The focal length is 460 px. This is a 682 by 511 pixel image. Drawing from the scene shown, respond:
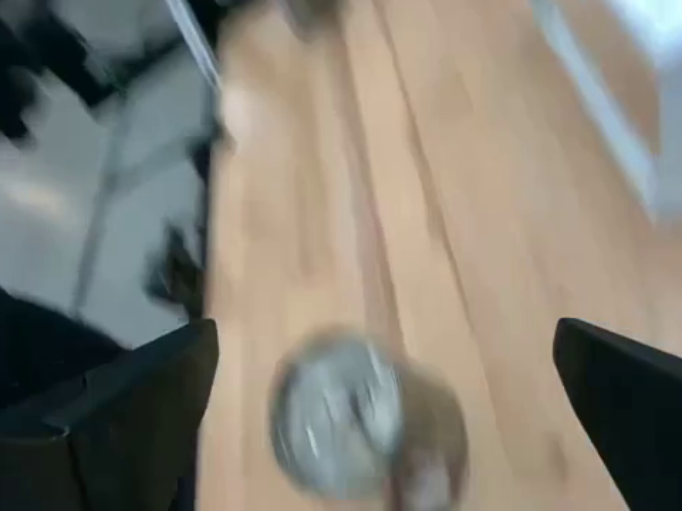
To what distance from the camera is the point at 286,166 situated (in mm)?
448

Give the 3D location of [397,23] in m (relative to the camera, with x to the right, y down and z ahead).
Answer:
(0.056, -0.231, 0.456)

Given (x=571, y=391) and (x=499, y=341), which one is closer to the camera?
(x=571, y=391)

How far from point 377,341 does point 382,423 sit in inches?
4.79

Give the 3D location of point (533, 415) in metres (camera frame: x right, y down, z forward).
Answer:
(0.106, 0.088, 0.252)

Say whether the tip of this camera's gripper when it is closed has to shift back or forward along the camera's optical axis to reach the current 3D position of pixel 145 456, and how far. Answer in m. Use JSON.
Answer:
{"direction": "back", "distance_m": 0.033}

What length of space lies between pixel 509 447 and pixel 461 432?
0.087 feet

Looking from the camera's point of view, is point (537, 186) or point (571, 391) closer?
point (571, 391)

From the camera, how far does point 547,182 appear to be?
0.305m

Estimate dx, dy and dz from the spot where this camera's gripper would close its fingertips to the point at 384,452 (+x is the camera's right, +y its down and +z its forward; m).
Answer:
(0.008, 0.063, 0.083)

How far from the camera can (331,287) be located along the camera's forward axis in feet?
1.178

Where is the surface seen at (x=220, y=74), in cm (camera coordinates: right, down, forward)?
(-15.5, -23.5, 59.4)

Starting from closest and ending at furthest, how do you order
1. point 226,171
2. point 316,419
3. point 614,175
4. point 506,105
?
1. point 316,419
2. point 614,175
3. point 506,105
4. point 226,171

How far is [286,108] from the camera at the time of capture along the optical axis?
0.489m

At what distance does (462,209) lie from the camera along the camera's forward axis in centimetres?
33.0

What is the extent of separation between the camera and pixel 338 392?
21.5 centimetres

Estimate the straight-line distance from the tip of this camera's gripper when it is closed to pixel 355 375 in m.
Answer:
0.113

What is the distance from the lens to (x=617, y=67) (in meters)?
0.314

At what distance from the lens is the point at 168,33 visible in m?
0.693

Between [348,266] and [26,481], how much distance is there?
312 millimetres

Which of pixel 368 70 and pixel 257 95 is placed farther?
pixel 257 95

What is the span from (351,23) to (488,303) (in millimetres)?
357

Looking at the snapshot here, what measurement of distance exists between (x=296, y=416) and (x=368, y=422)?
0.038m

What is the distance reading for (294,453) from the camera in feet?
0.688

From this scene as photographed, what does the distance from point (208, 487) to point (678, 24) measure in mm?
376

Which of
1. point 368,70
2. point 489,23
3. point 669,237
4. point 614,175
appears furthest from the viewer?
point 368,70

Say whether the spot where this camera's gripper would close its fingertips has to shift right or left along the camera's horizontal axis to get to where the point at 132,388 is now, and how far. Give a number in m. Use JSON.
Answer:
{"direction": "left", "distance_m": 0.043}
